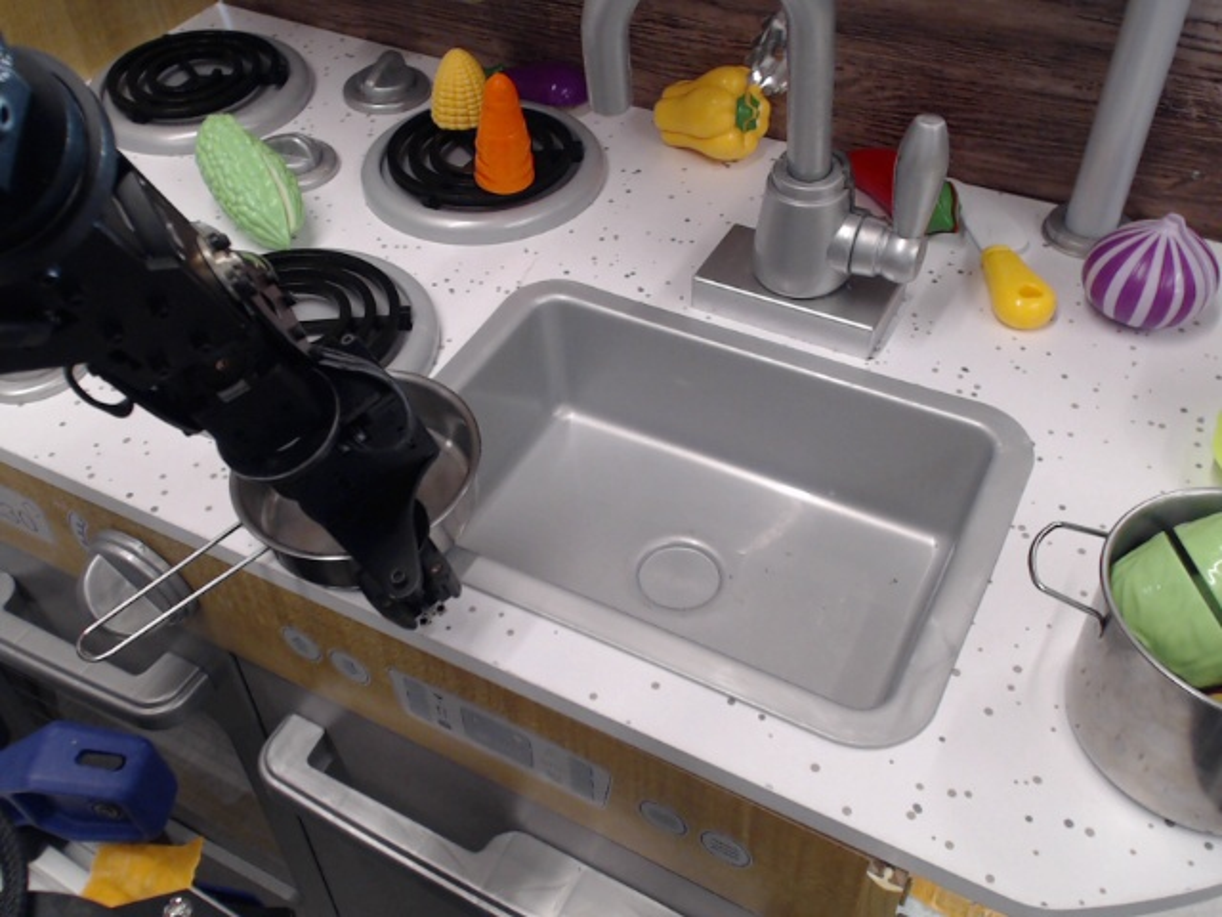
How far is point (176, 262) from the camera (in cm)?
25.6
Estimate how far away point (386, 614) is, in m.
0.40
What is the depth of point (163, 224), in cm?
26.3
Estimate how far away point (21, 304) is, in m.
0.24
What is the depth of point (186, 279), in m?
0.26
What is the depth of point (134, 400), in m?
0.31
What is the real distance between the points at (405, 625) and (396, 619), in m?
0.01
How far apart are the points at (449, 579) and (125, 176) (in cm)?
18.4
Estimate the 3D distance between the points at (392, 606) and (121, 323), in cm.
15.8
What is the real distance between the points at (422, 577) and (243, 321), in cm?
13.0
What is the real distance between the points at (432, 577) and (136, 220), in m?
0.17
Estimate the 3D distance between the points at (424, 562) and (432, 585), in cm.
1.6
